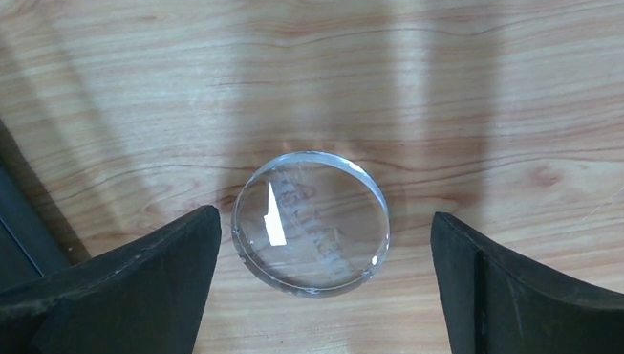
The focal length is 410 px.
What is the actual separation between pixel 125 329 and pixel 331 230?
0.080m

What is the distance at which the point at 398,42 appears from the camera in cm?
12.5

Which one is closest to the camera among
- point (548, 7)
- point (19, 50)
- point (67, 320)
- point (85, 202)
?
point (67, 320)

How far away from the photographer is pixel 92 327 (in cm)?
7.7

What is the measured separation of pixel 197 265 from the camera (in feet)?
0.425

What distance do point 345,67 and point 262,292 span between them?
9.9cm

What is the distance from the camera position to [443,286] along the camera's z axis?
0.410 ft

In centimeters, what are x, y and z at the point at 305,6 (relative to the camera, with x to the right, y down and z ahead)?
(-0.2, -5.2, 12.4)

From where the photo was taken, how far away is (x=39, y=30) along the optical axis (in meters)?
0.139

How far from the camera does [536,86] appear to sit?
0.125m

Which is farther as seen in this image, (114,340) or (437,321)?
(437,321)

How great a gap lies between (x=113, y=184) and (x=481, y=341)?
137mm

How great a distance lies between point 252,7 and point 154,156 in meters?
0.065

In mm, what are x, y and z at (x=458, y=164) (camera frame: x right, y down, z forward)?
(51, -4, 139)

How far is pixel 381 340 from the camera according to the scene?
0.176 metres

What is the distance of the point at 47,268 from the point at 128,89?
7.3cm

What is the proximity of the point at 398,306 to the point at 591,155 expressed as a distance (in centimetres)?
9.2

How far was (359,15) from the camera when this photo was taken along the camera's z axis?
12.3cm

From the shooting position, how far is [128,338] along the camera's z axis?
9.0 centimetres

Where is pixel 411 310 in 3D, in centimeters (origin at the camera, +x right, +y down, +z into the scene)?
(4.1, 5.5, 16.8)

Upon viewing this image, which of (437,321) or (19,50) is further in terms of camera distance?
(437,321)

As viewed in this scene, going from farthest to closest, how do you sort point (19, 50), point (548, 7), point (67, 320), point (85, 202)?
point (85, 202)
point (19, 50)
point (548, 7)
point (67, 320)
